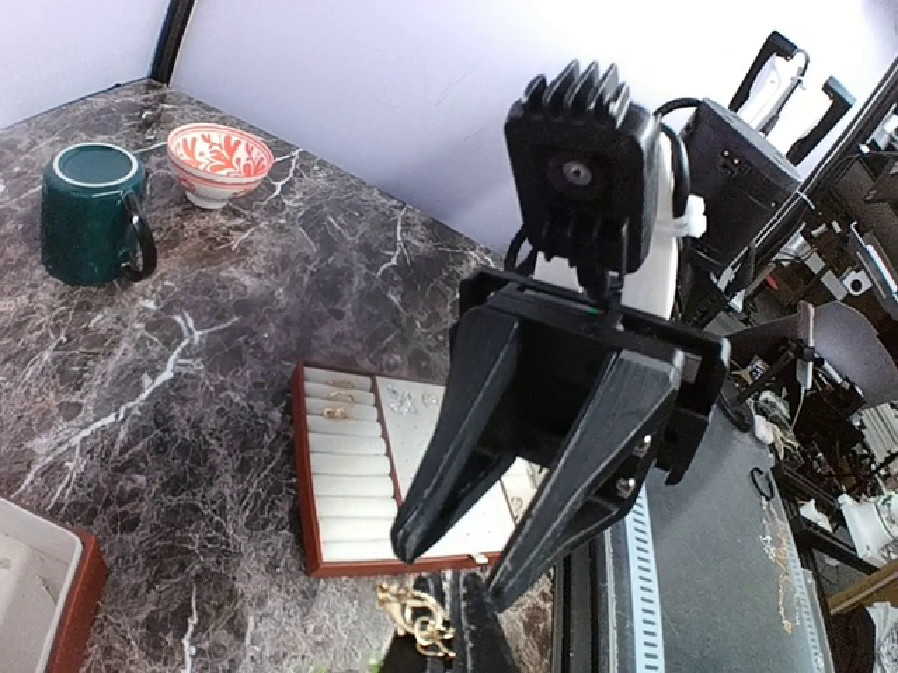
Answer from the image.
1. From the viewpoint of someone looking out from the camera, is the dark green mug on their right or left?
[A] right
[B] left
B
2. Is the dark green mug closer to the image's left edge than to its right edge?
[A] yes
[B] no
A
